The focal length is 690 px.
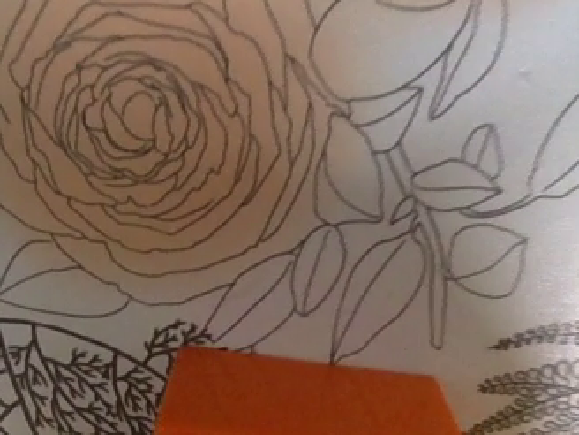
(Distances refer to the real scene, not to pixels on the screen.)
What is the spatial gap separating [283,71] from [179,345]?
0.111ft

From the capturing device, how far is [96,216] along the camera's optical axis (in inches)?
3.06

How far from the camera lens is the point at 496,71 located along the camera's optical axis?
2.95 inches

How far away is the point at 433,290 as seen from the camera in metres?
0.080

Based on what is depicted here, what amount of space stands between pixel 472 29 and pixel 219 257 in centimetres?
3.6

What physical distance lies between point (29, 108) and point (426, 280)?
4.8 centimetres

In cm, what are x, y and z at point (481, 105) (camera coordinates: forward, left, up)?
(7.6, -2.0, 1.2)

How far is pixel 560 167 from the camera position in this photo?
77 mm

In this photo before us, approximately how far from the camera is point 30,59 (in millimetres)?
74

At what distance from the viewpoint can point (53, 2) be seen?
2.85 inches

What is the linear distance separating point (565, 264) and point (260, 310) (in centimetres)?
3.6

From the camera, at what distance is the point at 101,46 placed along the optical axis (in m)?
0.073

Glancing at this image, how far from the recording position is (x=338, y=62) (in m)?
0.074

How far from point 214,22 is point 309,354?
0.128 feet

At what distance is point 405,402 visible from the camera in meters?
0.075

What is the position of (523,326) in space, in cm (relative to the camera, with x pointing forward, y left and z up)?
(8.2, -2.8, -1.3)

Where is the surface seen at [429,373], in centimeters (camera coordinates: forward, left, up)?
(8.3, -1.7, -1.9)
